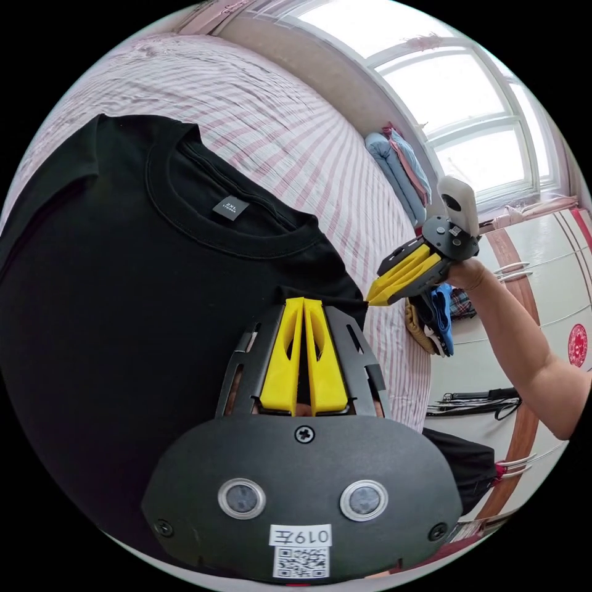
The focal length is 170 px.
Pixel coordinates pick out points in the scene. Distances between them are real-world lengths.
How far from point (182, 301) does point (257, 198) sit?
0.133m

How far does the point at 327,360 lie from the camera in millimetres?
79

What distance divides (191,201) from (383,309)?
0.378m

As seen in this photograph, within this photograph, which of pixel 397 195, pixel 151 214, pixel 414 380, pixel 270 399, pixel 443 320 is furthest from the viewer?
pixel 397 195

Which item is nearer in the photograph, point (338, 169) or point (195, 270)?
point (195, 270)

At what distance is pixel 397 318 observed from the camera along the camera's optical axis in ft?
1.327

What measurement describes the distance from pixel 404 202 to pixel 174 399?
127.9 centimetres

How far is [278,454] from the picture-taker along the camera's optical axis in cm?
4.0

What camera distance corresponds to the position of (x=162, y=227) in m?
0.110

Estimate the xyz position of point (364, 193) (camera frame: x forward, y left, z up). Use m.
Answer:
(0.443, -0.199, 0.321)

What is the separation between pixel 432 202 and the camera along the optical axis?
1.102 m

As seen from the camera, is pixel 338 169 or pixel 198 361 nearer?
pixel 198 361

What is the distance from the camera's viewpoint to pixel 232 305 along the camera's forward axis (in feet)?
0.473

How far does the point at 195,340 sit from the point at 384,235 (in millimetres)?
529

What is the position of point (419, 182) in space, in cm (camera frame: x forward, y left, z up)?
(74.1, -72.0, 70.7)

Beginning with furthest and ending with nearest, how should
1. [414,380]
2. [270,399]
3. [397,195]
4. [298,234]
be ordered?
1. [397,195]
2. [414,380]
3. [298,234]
4. [270,399]

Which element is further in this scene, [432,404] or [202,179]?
[432,404]

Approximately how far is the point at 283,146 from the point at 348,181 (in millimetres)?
216

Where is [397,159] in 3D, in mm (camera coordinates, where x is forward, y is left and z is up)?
(688, -556, 795)

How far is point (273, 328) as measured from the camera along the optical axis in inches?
3.75

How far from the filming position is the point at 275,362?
78mm

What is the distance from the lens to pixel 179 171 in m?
0.121

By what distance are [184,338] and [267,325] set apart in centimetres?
7.1
